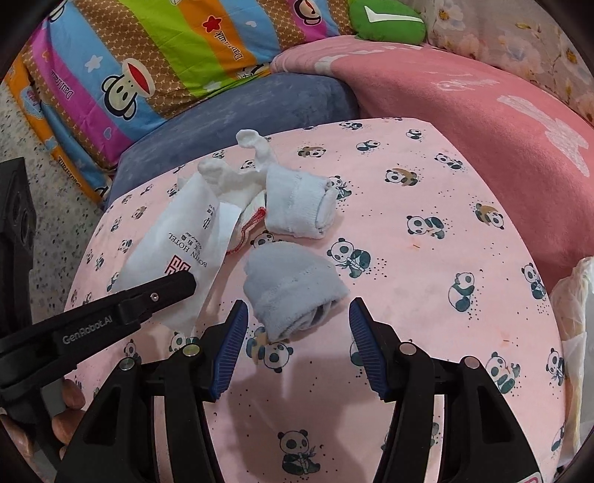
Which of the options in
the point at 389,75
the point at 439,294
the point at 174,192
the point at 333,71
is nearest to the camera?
the point at 439,294

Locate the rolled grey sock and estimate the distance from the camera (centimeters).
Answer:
[293, 290], 12.9 centimeters

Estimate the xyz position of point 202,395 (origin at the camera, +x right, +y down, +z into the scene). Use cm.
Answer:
(-3.2, 4.9, 6.1)

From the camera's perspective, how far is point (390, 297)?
0.488 feet

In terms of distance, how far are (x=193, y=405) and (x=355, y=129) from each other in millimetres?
335

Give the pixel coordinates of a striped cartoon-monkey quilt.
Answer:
(148, 55)

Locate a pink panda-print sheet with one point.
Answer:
(426, 260)

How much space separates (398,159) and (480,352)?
0.688ft

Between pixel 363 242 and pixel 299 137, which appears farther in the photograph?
pixel 299 137

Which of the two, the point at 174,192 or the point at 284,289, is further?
the point at 174,192

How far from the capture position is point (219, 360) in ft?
0.242

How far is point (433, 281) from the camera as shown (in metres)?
0.146

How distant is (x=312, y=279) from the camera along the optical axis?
13.2cm

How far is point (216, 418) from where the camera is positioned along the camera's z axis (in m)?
0.124

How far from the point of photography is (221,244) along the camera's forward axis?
17.1cm

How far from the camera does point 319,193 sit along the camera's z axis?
6.17 inches

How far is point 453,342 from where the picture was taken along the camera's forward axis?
11.8 centimetres

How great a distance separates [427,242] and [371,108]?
1.496 feet

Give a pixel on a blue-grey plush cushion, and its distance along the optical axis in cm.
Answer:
(259,108), 47.5 cm

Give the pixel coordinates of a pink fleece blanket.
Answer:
(482, 123)

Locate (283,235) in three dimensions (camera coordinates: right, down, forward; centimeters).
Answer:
(-1.3, -1.2, 19.8)

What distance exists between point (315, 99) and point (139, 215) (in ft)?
1.576
